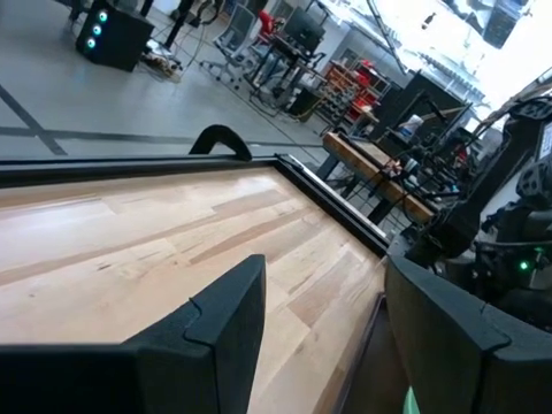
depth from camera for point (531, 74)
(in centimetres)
420 cm
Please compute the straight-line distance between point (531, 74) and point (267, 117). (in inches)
132 in
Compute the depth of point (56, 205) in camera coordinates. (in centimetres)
35 cm
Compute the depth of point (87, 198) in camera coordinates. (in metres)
0.38 m
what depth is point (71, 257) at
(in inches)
12 in
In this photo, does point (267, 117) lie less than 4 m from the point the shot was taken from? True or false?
false
